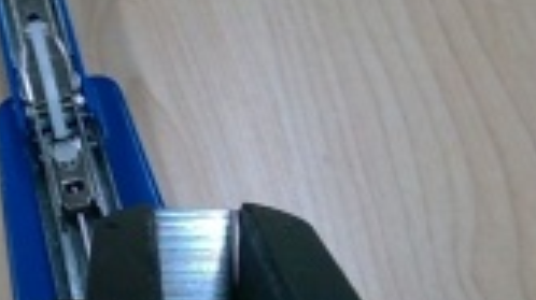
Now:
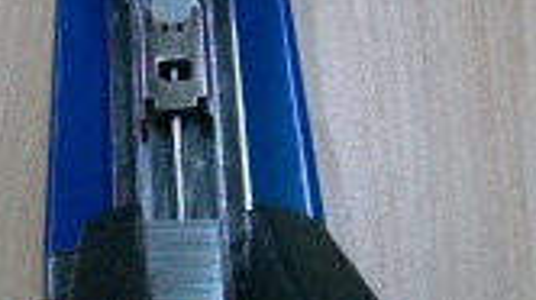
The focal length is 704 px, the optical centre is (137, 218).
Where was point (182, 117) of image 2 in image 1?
[84, 213]
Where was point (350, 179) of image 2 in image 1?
hidden
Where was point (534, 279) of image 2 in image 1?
hidden
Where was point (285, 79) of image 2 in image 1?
[144, 184]
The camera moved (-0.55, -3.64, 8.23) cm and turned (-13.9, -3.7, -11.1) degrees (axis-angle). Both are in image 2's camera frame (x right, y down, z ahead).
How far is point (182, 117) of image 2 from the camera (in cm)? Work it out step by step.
Match in image 1: (84, 213)
Lens distortion: small
Without the rotation = (84, 213) rotated by (13.9, 3.7, 11.1) degrees = (147, 34)
Shift in y = 34 - 117 = -83 px
Pixels from centre = 34 - 218 = -184 px
Depth = (focal length * move down - pixels from centre * move ahead) / shift = (704 * (-3.64) - (-184) * 8.23) / (-83) = (-2562.56 - (-1514.32)) / (-83) = -1048.24 / (-83) = 12.6 cm
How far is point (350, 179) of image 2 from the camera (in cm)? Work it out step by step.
Match in image 1: hidden, so can't triangulate
Estimated depth: about 15.1 cm
